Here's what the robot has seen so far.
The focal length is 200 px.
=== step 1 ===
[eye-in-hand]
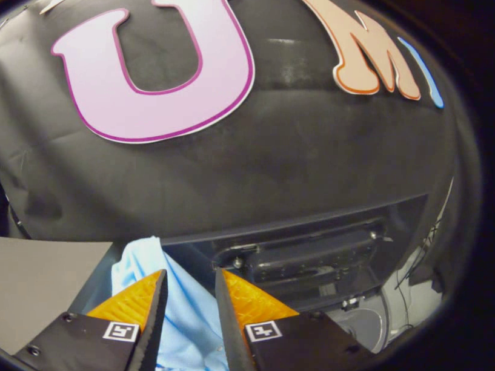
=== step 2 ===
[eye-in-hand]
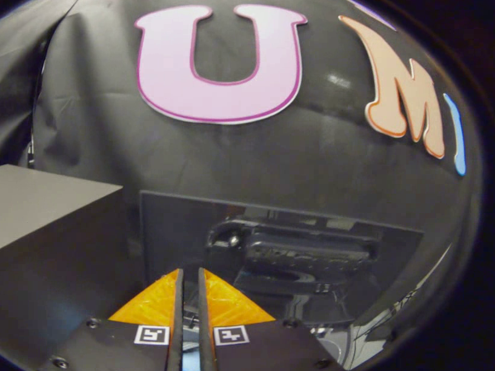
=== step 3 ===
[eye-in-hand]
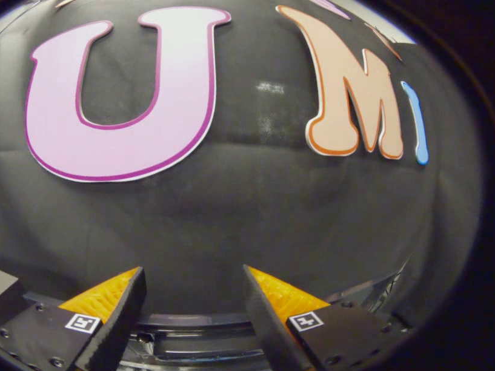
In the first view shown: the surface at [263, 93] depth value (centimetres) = 24.0
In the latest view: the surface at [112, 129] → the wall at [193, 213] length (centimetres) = 15.0
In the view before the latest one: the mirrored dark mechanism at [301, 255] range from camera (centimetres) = 17.9
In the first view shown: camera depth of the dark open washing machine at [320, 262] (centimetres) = 17.7
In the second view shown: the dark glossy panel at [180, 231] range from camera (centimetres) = 20.4
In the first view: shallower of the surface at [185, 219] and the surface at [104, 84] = surface at [104, 84]
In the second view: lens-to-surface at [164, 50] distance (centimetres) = 24.1
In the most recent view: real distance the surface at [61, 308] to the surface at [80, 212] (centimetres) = 19.1
